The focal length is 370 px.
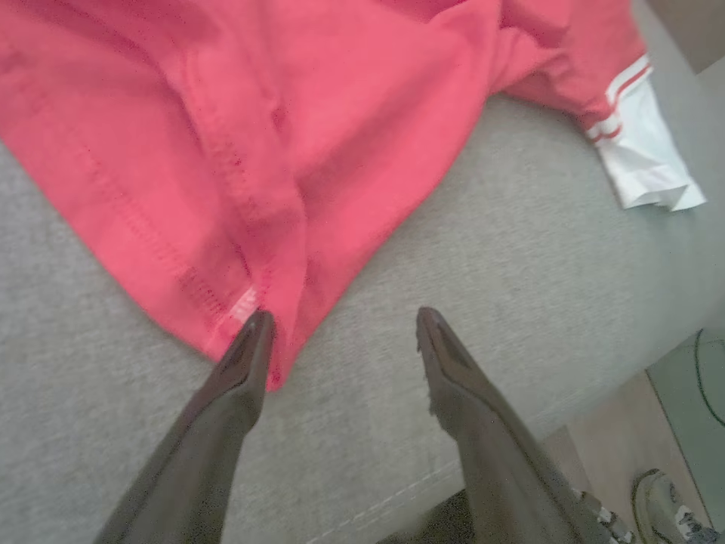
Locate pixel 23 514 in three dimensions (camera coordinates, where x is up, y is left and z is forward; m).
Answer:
(-0.060, 0.083, 0.080)

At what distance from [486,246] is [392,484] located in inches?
4.25

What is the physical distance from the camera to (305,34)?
14.0cm

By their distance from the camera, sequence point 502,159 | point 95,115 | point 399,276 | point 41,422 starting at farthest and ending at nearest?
point 502,159 > point 399,276 > point 95,115 > point 41,422

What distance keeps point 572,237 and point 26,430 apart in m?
0.240

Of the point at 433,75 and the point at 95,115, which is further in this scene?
the point at 433,75

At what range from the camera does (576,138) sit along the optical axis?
0.228 m

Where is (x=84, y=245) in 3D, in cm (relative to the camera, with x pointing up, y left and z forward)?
(0.7, 7.7, 9.8)

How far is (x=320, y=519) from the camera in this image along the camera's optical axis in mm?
116

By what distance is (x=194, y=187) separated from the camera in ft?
0.361

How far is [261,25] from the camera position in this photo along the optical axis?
0.124m

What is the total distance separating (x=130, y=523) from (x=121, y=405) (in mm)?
54

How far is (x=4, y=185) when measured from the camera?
93 millimetres

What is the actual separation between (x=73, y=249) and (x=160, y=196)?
2.7cm

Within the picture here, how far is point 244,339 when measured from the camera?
3.57 inches

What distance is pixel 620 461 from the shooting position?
0.596 meters

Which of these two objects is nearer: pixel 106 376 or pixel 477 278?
pixel 106 376

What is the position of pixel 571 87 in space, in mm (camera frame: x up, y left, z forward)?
(97, -110, 201)

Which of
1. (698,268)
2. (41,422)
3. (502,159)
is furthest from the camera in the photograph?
(698,268)

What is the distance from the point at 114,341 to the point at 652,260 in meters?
0.301

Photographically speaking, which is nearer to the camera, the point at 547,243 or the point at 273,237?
the point at 273,237

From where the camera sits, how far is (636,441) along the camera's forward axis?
62.5 cm

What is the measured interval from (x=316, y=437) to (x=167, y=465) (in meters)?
0.067
